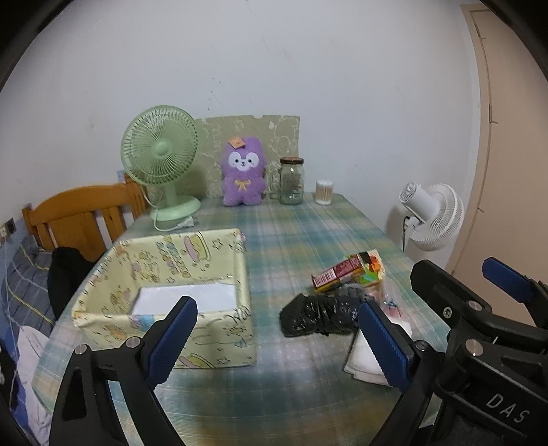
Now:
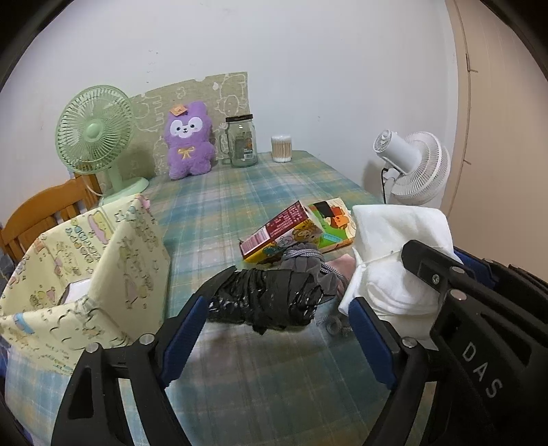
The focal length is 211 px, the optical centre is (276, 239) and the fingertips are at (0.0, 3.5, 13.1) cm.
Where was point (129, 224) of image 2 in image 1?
[244, 256]
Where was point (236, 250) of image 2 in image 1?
[300, 281]
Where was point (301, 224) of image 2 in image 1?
[357, 270]
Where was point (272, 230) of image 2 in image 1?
[338, 271]
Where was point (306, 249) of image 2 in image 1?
[354, 284]
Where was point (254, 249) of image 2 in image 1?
[324, 283]
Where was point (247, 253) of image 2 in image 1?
[318, 286]
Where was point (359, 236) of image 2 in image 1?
[387, 279]
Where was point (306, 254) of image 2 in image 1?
[355, 286]
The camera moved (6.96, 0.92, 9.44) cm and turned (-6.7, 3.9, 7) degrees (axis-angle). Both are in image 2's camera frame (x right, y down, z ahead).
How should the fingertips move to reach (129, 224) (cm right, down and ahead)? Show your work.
Same point in image 1: (244, 256)
Lens distortion: too large to triangulate
Estimated depth ≈ 14.6 cm
Right of the camera ≈ -12.3 cm
Down from the camera ≈ -1.3 cm
From the fingertips = (right, down, depth) − fingertips = (-12.3, -1.3, 14.6) − (0.0, 3.5, 13.1) = (-12.3, -4.8, 1.5) cm
If I closed now, would that point be between the fingertips? no
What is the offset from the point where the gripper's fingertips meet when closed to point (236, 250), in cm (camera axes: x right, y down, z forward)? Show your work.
Same point in image 1: (300, 281)
Lens distortion: small
Corrected for the turn = (300, 281) rotated by (6.7, -3.9, -7) degrees = (289, 253)
Disparity in x = 289 − 236 = 53 px
Pixels from centre = 289 − 276 = 13 px
Depth = (focal length × move right − pixels from centre × move ahead) ÷ disparity = (211 × 6.96 − 13 × 9.44) ÷ 53 = (1468.56 − 122.72) ÷ 53 = 1345.84 ÷ 53 = 25.4 cm
Right of the camera = (x − centre x) × depth ÷ focal length = (236 − 276) × 25.4 ÷ 211 = -4.8 cm
Down from the camera = (y − centre y) × depth ÷ focal length = (250 − 239) × 25.4 ÷ 211 = 1.3 cm
From the fingertips = (right, down, depth) − fingertips = (-4.8, 1.3, 25.4) − (0.0, 3.5, 13.1) = (-4.8, -2.2, 12.3) cm
If I closed now, would that point be between the fingertips? no
